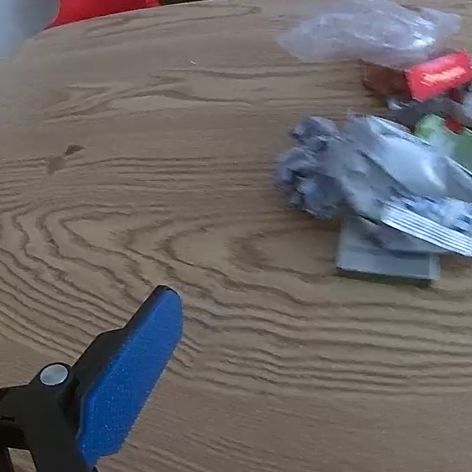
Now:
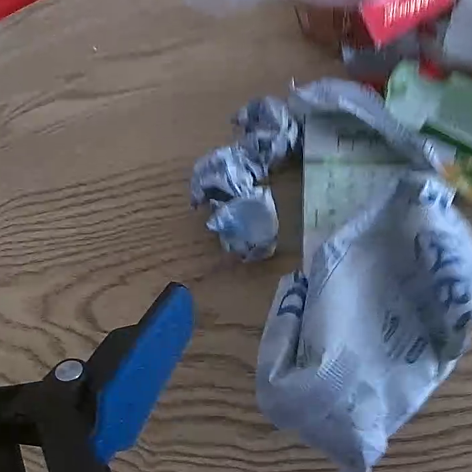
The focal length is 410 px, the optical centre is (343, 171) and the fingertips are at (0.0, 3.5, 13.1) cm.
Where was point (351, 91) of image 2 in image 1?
[389, 128]
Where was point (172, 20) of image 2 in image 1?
[263, 54]
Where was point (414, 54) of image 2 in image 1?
[440, 111]
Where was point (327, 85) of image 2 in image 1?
[373, 121]
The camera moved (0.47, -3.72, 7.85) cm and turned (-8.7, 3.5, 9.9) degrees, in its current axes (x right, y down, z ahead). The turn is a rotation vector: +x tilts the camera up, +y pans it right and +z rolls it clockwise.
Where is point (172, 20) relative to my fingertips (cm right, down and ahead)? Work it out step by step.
In image 1: (263, 54)
Lens distortion: too large to triangulate
Depth ≈ 28.5 cm
Right of the camera ≈ -13.4 cm
Down from the camera ≈ -11.8 cm
From the fingertips = (right, down, depth) − fingertips = (-13.4, -11.8, 28.5) − (0.0, 3.5, 13.1) = (-13.4, -15.3, 15.4) cm
Between the fingers? no
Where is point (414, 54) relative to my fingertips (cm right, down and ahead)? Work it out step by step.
In image 1: (440, 111)
Lens distortion: small
Without the rotation = (440, 111) rotated by (8.7, -3.5, -9.9) degrees = (400, 33)
Parallax in y = 33 − 54 = -21 px
Pixels from centre = 33 − 171 = -138 px
Depth = (focal length × move down − pixels from centre × move ahead) ÷ parallax = (410 × (-3.72) − (-138) × 7.85) ÷ (-21) = (-1525.2 − (-1083.3)) ÷ (-21) = -441.9 ÷ (-21) = 21.0 cm
Right of the camera ≈ 3.8 cm
Down from the camera ≈ -6.3 cm
From the fingertips = (right, down, depth) − fingertips = (3.8, -6.3, 21.0) − (0.0, 3.5, 13.1) = (3.8, -9.8, 7.9) cm
Between the fingers? no
